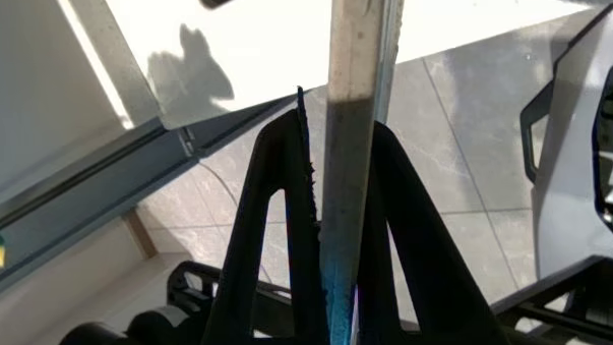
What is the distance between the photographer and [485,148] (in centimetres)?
153.9

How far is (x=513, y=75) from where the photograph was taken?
141.1 centimetres

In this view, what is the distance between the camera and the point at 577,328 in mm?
715

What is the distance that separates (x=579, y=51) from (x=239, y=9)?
2.273ft

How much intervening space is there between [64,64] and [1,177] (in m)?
0.14

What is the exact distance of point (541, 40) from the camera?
1336 millimetres

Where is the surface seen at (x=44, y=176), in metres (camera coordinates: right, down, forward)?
(-0.282, 0.004, 0.687)

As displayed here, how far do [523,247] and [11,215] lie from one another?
1250 mm

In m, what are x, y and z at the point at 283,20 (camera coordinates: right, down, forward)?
(-0.021, -0.128, 0.553)

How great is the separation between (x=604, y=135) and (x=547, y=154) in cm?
10.4

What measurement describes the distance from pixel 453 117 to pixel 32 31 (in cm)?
108.5

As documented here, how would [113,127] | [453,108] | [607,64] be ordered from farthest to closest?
[453,108] → [607,64] → [113,127]

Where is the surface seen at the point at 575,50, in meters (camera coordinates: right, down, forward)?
(0.427, -0.195, 1.071)

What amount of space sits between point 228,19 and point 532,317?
0.46m

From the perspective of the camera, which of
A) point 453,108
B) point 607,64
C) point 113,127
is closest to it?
point 113,127

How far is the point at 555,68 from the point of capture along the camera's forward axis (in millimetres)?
1116

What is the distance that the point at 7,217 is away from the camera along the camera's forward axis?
670 mm

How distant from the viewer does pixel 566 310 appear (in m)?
0.85

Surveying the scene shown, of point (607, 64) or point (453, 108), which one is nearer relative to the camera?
point (607, 64)

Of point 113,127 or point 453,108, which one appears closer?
point 113,127

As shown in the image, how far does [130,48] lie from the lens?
0.74 metres

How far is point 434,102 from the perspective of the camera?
5.183 ft
